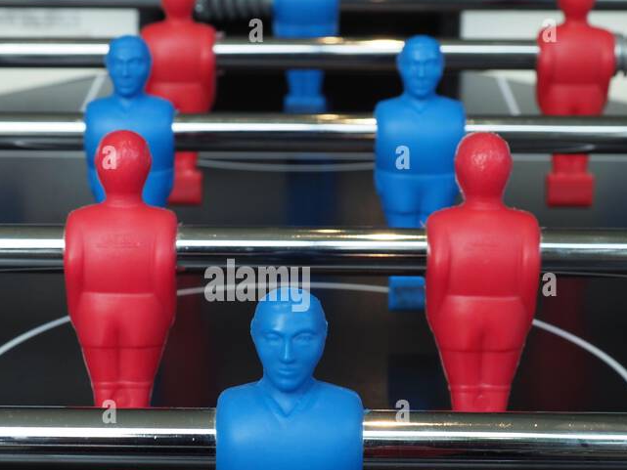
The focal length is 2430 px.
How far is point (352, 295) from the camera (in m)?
1.078
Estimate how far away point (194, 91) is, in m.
1.168
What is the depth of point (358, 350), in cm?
101.7
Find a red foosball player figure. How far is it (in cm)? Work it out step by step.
Location: (121, 276)
Opposite edges: (121, 131), (121, 407)
Apparent size = 407 - 131 = 276 px
Physical size ≈ 9.9 cm
Distance from the camera = focal length × physical size / apparent size = 2430 × 9.9 / 276 = 87.2 cm
